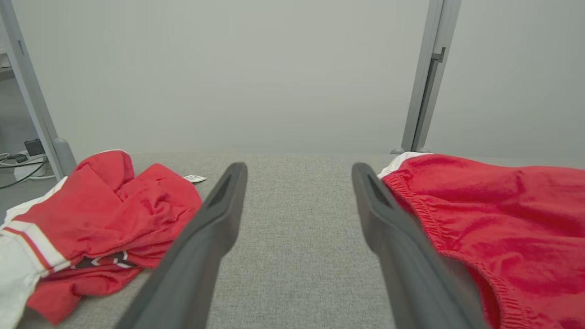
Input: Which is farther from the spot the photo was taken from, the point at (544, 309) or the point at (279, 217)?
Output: the point at (279, 217)
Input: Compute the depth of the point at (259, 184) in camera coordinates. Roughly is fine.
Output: 14 inches
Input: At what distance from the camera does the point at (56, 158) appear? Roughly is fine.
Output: 34 inches
